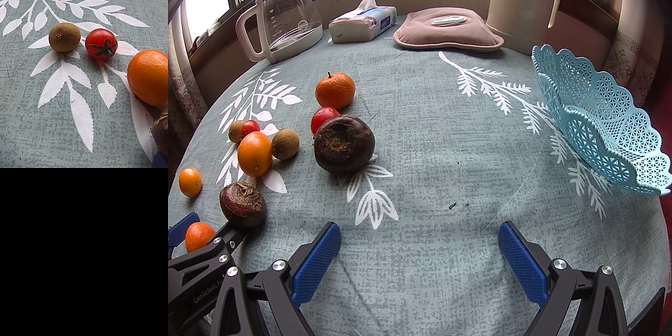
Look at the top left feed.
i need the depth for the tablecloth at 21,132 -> Depth: 118 millimetres.
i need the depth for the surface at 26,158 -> Depth: 105 millimetres.
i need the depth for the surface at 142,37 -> Depth: 183 millimetres.
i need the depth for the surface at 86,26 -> Depth: 193 millimetres.
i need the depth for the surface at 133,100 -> Depth: 134 millimetres.
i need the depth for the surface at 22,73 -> Depth: 151 millimetres.
